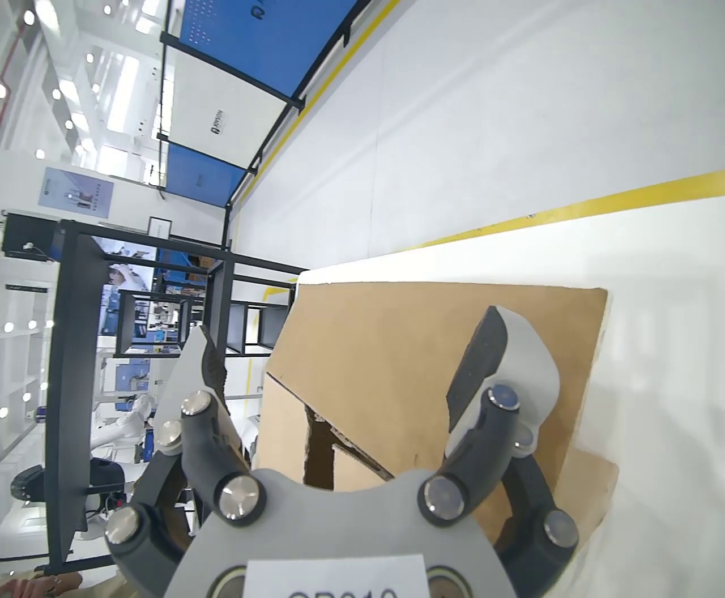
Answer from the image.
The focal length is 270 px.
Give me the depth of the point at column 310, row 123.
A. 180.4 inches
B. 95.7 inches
B
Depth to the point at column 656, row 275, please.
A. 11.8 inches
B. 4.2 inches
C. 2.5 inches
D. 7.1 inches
D
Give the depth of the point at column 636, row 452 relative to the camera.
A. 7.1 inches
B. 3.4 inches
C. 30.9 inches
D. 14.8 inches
A
